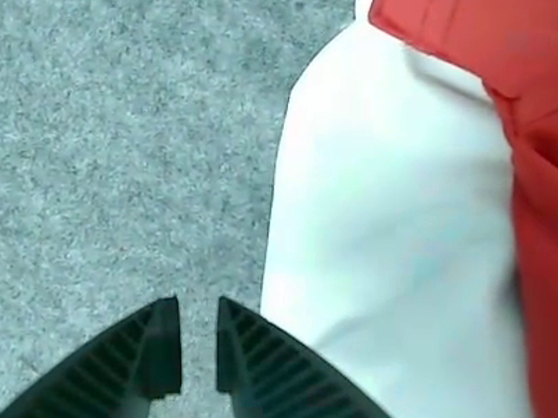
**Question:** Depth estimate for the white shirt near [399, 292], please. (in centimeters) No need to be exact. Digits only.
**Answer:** 16

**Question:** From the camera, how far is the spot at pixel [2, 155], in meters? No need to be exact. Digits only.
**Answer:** 0.23

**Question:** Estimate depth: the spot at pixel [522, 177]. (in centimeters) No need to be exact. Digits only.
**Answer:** 16

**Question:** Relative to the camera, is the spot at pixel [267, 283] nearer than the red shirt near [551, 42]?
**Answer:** no

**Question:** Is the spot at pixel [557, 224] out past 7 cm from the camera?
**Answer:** yes

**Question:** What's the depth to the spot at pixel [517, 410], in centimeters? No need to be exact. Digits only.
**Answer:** 15

